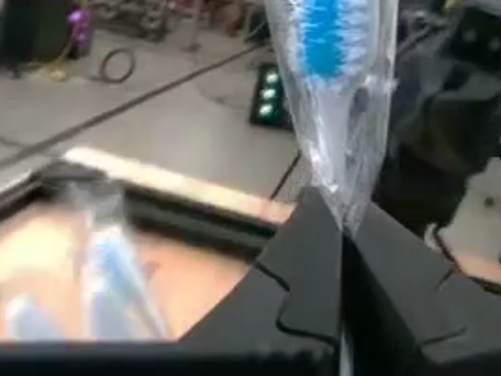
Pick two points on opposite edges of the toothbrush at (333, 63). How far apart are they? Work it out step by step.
True size ≈ 1.4 cm
Edges: (292, 63), (372, 63)
Size in the image = 372 - 292 = 80 px
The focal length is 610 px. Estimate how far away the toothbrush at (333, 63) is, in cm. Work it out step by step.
Distance from the camera = focal length * true size / size in the image = 610 * 1.4 / 80 = 10.7 cm
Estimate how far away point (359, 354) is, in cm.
8.7
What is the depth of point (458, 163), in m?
0.38
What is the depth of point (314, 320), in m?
0.06
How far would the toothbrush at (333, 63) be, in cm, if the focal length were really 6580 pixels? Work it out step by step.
Distance from the camera = focal length * true size / size in the image = 6580 * 1.4 / 80 = 115.2 cm
